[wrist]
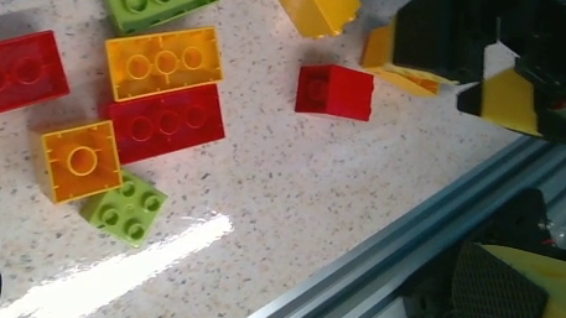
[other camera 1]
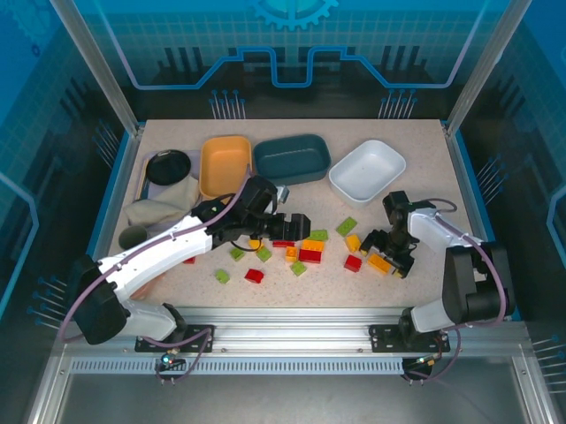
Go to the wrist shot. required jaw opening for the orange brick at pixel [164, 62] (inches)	1.2
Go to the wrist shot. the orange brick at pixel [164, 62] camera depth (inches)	10.2
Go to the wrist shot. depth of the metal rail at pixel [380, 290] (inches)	14.3
